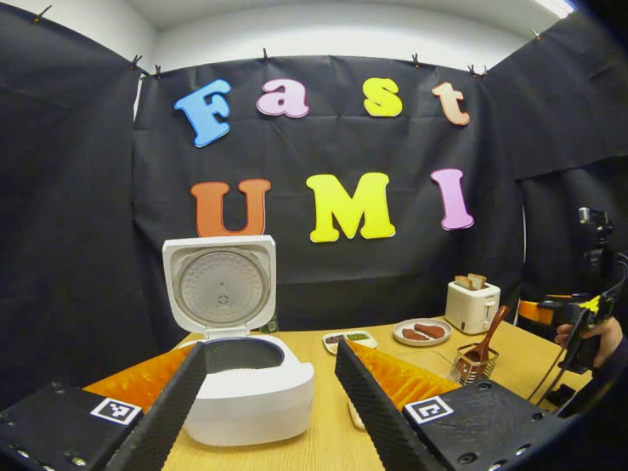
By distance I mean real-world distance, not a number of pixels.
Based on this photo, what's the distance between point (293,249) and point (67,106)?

About 1.041 m

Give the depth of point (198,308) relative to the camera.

About 0.508 m

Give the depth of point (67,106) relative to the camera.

About 0.522 m

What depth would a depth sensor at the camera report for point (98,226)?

About 0.721 m

